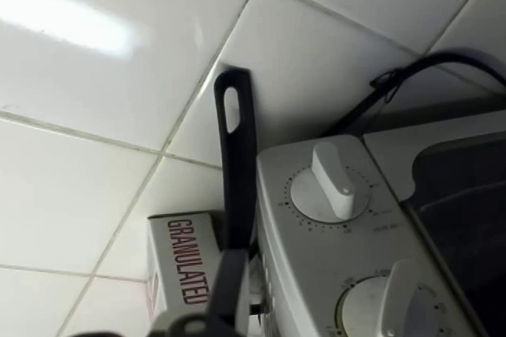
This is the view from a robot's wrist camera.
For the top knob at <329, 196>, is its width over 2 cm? yes
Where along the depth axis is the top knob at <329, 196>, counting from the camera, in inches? 11.1
